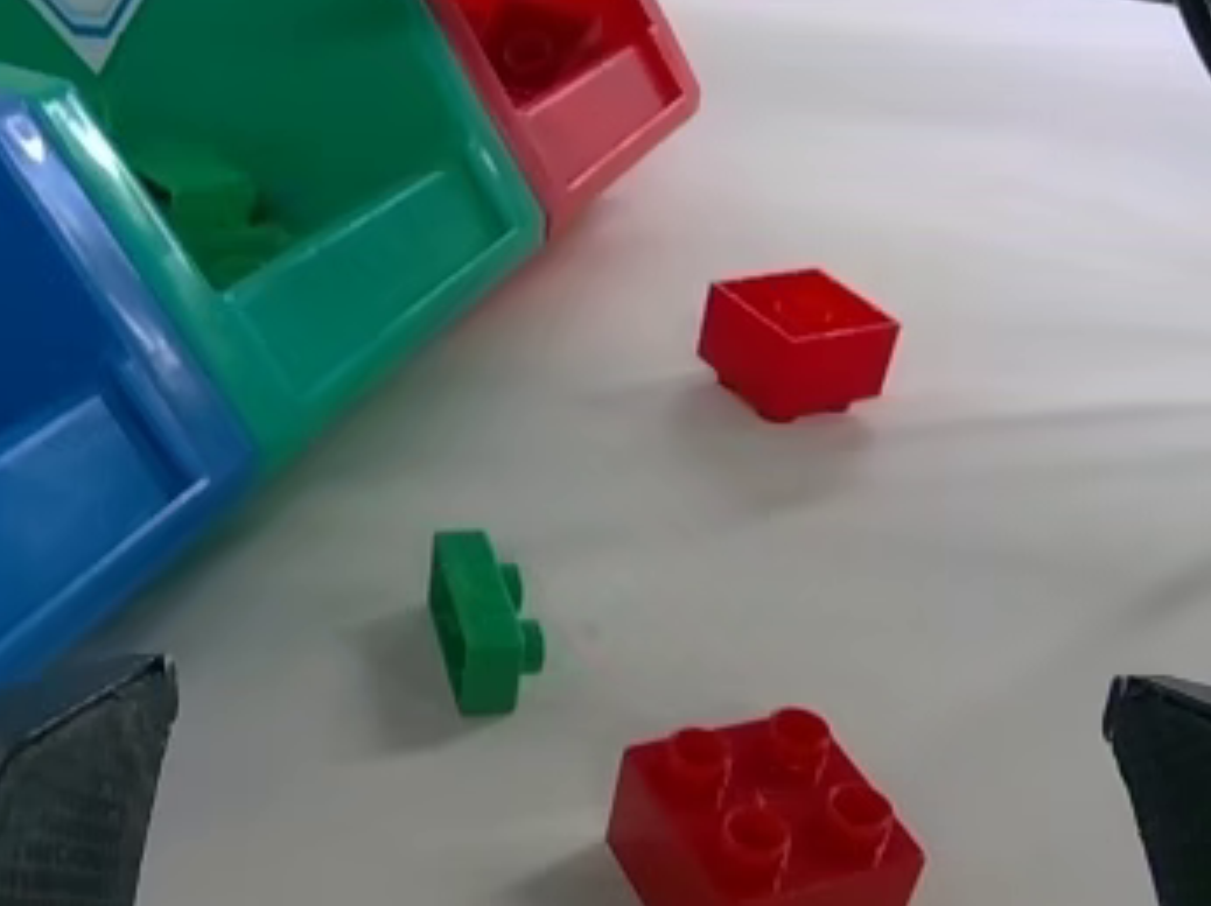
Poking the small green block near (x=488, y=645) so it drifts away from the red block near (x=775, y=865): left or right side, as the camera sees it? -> right
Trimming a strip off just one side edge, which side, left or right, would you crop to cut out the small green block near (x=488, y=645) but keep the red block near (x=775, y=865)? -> left
